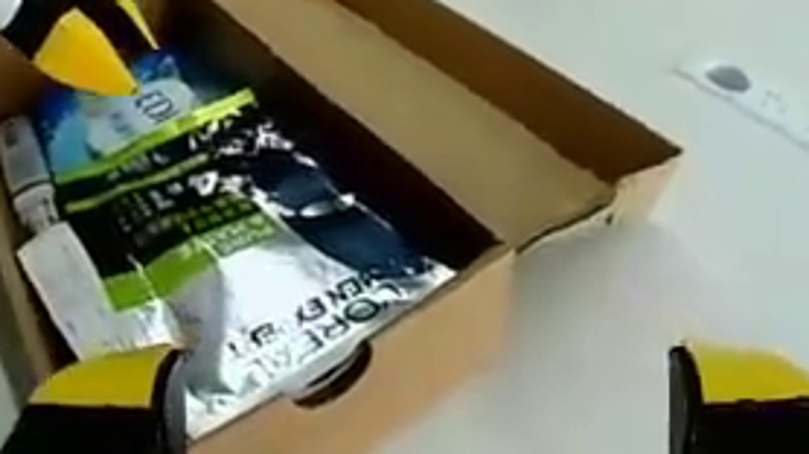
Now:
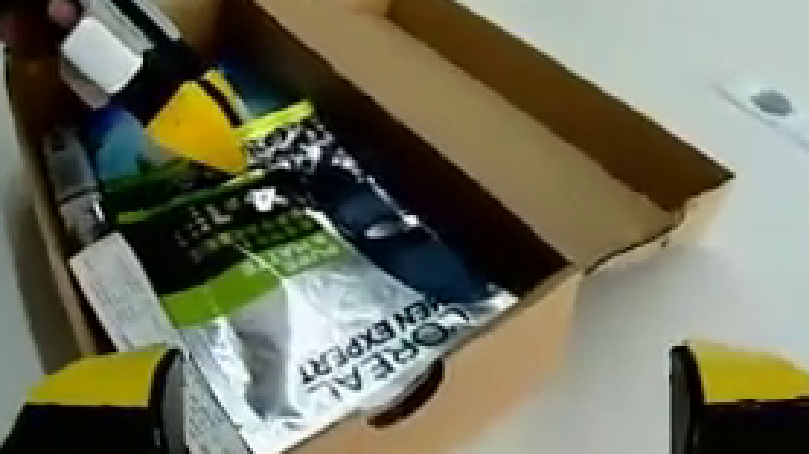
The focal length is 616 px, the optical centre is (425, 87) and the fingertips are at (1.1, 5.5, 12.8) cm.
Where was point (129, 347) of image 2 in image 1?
[79, 335]
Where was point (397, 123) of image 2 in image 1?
[333, 106]
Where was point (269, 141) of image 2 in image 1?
[212, 127]
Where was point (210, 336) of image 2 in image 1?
[148, 317]
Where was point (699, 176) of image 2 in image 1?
[646, 151]
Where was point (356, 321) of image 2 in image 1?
[288, 299]
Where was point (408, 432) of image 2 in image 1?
[340, 412]
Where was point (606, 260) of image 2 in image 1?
[543, 236]
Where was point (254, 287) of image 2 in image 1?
[190, 268]
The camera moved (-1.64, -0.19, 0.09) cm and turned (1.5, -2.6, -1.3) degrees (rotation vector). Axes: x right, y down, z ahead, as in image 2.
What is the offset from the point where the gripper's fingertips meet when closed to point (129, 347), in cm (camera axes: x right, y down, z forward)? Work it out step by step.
Same point in image 1: (79, 335)
Lens distortion: too large to triangulate
Depth by eye ≈ 18.4 cm
Right of the camera ≈ -10.4 cm
Down from the camera ≈ 9.1 cm
Offset = (right, down, depth) - fingertips = (-10.4, 9.1, 18.4) - (1.1, 5.5, 12.8) = (-11.5, 3.6, 5.6) cm
Would closing now pinch that exact spot? no
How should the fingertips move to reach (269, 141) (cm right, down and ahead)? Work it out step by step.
Same point in image 1: (212, 127)
Lens distortion: too large to triangulate
Depth by eye ≈ 29.5 cm
Right of the camera ≈ -7.7 cm
Down from the camera ≈ 2.6 cm
Offset = (right, down, depth) - fingertips = (-7.7, 2.6, 29.5) - (1.1, 5.5, 12.8) = (-8.8, -2.9, 16.7) cm
Would closing now pinch that exact spot? no
